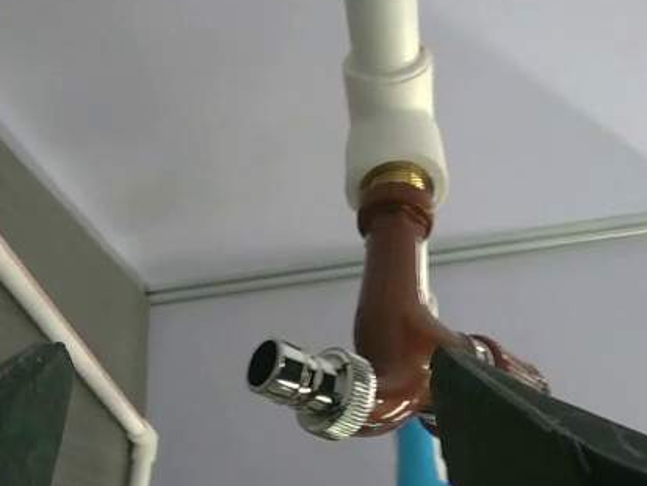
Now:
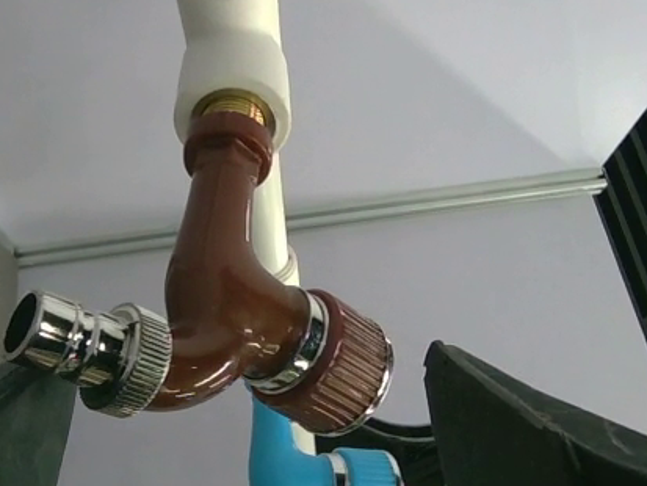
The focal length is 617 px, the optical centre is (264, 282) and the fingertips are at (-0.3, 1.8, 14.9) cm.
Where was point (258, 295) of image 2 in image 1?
[433, 340]
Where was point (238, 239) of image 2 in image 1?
[412, 291]
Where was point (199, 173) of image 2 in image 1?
[373, 235]
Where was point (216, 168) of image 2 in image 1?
[389, 231]
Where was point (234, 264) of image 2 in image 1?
[410, 313]
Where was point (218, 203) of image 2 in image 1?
[393, 260]
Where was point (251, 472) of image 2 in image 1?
out of view
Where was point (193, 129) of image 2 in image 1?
[365, 198]
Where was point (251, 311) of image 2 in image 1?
[427, 353]
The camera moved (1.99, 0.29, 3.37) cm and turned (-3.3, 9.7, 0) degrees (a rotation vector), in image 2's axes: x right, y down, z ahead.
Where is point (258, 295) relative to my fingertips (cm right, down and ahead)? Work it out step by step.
Same point in image 1: (433, 340)
Lens distortion: small
With the camera's turn undone = (433, 340) rotated by (3.3, -9.7, 0) degrees = (324, 303)
Disparity in x = 324 - 258 = 66 px
Pixels from centre = 324 - 264 = 60 px
Depth = (focal length * move right - pixels from centre * move ahead) / disparity = (617 * 1.99 - 60 * 3.37) / 66 = (1227.83 - 202.2) / 66 = 1025.63 / 66 = 15.5 cm
Right of the camera = (x - centre x) * depth / focal length = (258 - 264) * 15.5 / 617 = -0.2 cm
Down from the camera = (y - centre y) * depth / focal length = (295 - 282) * 15.5 / 617 = 0.3 cm
From the fingertips = (right, down, depth) - fingertips = (-0.2, 0.3, 15.5) - (-0.3, 1.8, 14.9) = (0.1, -1.5, 0.6) cm
Would the fingertips close on that exact spot? no
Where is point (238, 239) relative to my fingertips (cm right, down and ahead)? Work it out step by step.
Same point in image 1: (412, 291)
Lens distortion: small
With the camera's turn undone = (412, 291) rotated by (3.3, -9.7, 0) degrees = (305, 256)
Disparity in x = 305 - 238 = 67 px
Pixels from centre = 305 - 264 = 41 px
Depth = (focal length * move right - pixels from centre * move ahead) / disparity = (617 * 1.99 - 41 * 3.37) / 67 = (1227.83 - 138.17) / 67 = 1089.66 / 67 = 16.3 cm
Right of the camera = (x - centre x) * depth / focal length = (238 - 264) * 16.3 / 617 = -0.7 cm
Down from the camera = (y - centre y) * depth / focal length = (239 - 282) * 16.3 / 617 = -1.1 cm
From the fingertips = (right, down, depth) - fingertips = (-0.7, -1.1, 16.3) - (-0.3, 1.8, 14.9) = (-0.4, -2.9, 1.4) cm
Would the fingertips close on that exact spot? no
